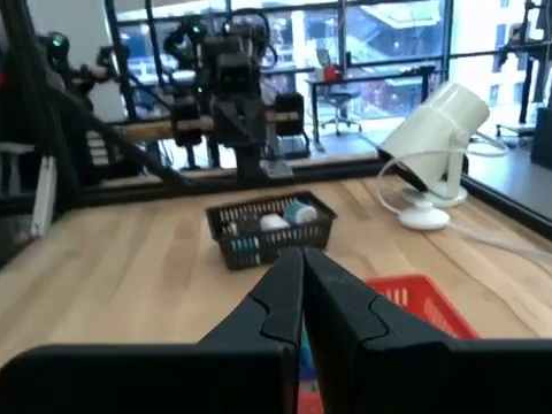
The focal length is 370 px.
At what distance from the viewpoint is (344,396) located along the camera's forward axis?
71mm

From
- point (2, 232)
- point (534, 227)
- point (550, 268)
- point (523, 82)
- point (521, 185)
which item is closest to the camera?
point (550, 268)

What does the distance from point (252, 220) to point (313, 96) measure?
379.5 centimetres

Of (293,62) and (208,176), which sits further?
(293,62)

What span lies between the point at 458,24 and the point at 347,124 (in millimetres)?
1520

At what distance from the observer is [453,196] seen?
0.589m

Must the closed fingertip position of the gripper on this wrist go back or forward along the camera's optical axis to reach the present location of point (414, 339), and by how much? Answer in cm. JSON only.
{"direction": "back", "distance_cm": 5.1}

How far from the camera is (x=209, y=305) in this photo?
406 mm

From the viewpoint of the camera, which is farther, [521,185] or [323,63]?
[323,63]

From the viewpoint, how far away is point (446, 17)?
3.933 meters

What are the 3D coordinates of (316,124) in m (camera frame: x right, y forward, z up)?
(0.444, 4.104, 0.902)

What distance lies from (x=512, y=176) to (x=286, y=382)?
11.435ft

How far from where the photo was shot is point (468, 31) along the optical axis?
388.8cm

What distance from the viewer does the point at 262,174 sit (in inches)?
29.27

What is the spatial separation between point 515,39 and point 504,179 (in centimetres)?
152.7

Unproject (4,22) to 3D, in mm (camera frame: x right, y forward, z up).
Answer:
(-455, 611, 308)

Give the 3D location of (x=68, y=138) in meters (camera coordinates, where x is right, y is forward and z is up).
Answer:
(-0.395, 0.704, 0.130)

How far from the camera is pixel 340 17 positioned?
3.927 m

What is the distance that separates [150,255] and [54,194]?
0.307 metres

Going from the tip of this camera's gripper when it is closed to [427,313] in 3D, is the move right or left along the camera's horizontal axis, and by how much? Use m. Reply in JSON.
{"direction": "right", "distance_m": 0.114}

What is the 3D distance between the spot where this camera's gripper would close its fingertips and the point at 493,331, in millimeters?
305

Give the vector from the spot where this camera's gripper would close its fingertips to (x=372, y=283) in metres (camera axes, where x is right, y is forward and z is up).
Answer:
(0.073, 0.214, -0.048)

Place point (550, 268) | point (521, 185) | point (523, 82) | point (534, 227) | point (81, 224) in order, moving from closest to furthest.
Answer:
point (550, 268)
point (534, 227)
point (81, 224)
point (521, 185)
point (523, 82)

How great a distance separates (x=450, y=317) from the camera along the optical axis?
0.922ft

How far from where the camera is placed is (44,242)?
23.38 inches

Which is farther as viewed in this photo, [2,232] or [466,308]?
[2,232]

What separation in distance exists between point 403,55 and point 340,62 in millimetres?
684
